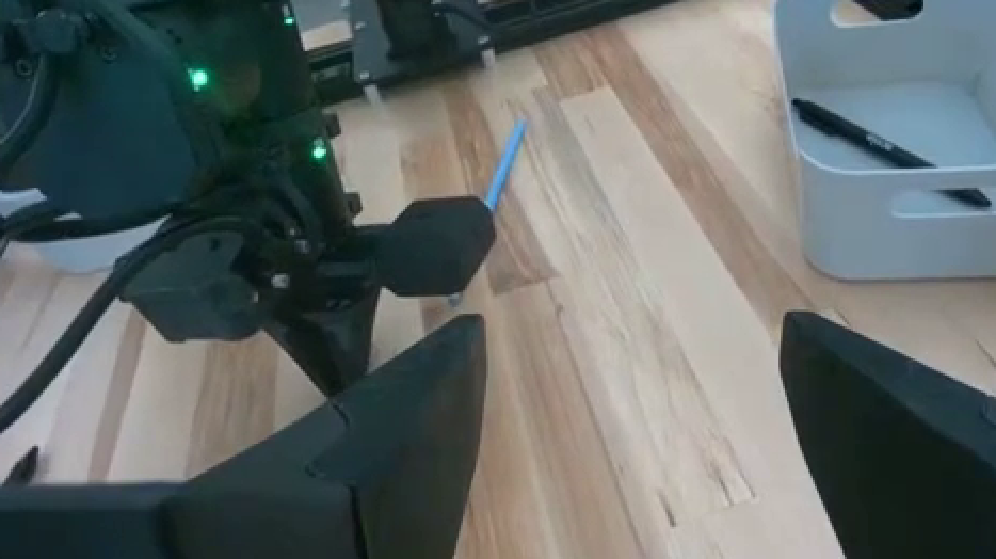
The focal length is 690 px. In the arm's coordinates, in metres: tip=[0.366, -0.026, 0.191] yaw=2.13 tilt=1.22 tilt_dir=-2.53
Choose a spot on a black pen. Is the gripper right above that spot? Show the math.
Black pen: at (813, 114)
Going straight down, the gripper lands: below the picture
Gap right in the picture ~ 0.128 m
Gap up in the picture ~ 0.322 m
Picture right, in the arm's axes = (cos(yaw), sin(yaw)) = (cos(2.13), sin(2.13)) = (-0.531, 0.848)
Picture up, in the arm's axes = (-sin(yaw), cos(yaw)) = (-0.848, -0.531)
Move = gap right * picture right + gap up * picture up = 0.128 * (-0.531, 0.848) + 0.322 * (-0.848, -0.531) = (-0.341, -0.062) m
Target = tip + move = (0.366, -0.026) + (-0.341, -0.062) = (0.025, -0.088) m
Distance to move = sqrt((-0.341)**2 + (-0.062)**2) = 0.347 m
Lined up (within 0.02 m)? 0.347 >= 0.02, so no
